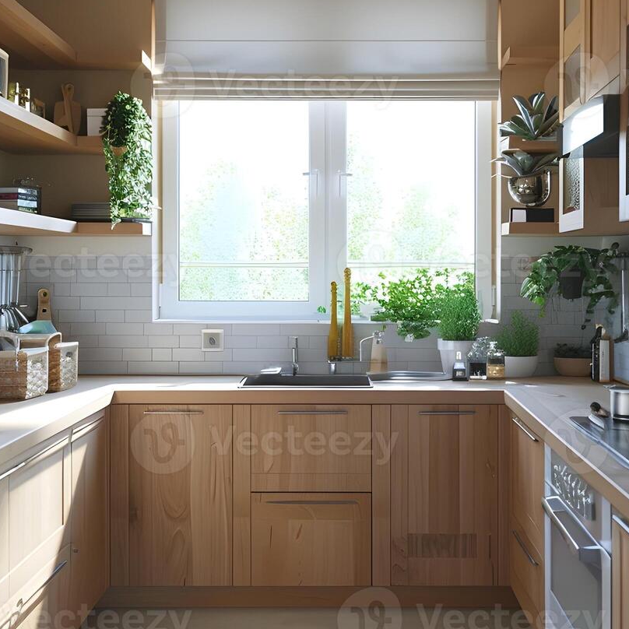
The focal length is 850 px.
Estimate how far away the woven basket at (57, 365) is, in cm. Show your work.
Edge pixels: (56, 332), (55, 392)
Real size ≈ 23.9 cm
Apparent size = √((56 − 55)² + (392 − 332)²) = 60 px
Distance = focal length × real size / apparent size = 850 × 23.9 / 60 = 338.6 cm
